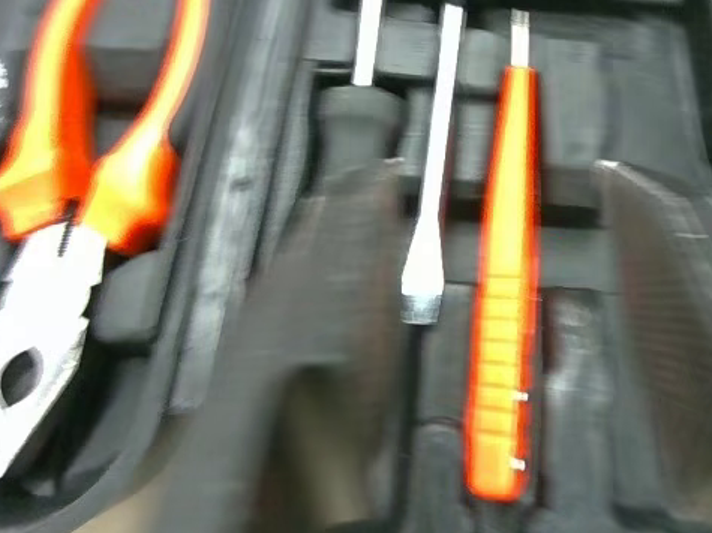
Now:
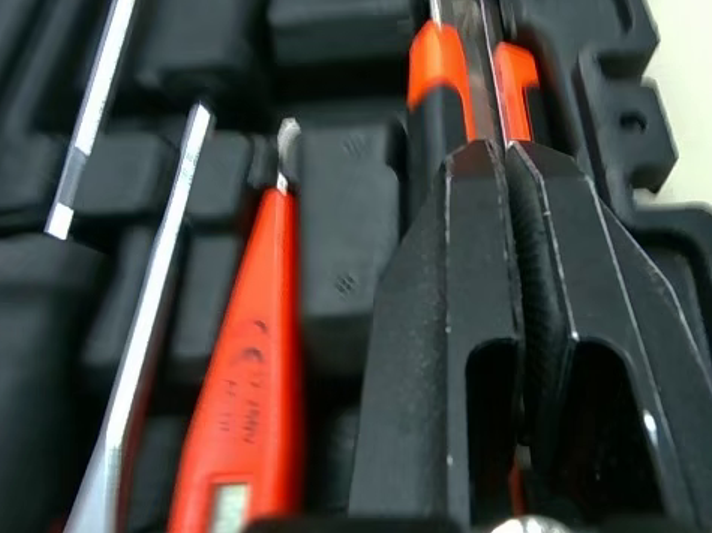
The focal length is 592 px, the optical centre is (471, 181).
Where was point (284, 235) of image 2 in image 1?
[527, 109]
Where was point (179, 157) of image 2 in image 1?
[439, 40]
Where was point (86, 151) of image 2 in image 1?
[377, 28]
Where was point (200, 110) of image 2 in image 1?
[451, 5]
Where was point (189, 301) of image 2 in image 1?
[461, 145]
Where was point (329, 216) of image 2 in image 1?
[560, 101]
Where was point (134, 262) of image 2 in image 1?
[421, 113]
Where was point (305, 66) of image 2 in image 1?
out of view
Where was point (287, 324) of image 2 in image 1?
[534, 168]
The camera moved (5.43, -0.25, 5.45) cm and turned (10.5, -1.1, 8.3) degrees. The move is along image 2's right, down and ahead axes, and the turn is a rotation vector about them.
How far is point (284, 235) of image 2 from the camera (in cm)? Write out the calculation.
In image 1: (527, 109)
Lens distortion: small
Without the rotation = (527, 109) rotated by (-10.5, 1.1, -8.3) degrees = (535, 209)
Parallax in x = 535 − 284 = 251 px
Pixels from centre = 535 − 471 = 64 px
Depth = (focal length × move right − pixels from centre × move ahead) ÷ parallax = (592 × 5.43 − 64 × 5.45) ÷ 251 = (3214.56 − 348.8) ÷ 251 = 2865.76 ÷ 251 = 11.4 cm
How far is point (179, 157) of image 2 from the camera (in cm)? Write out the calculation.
In image 1: (439, 40)
Lens distortion: small
Without the rotation = (439, 40) rotated by (-10.5, 1.1, -8.3) degrees = (439, 156)
Parallax in x = 439 − 179 = 260 px
Pixels from centre = 439 − 471 = -32 px
Depth = (focal length × move right − pixels from centre × move ahead) ÷ parallax = (592 × 5.43 − (-32) × 5.45) ÷ 260 = (3214.56 − (-174.4)) ÷ 260 = 3388.96 ÷ 260 = 13.0 cm
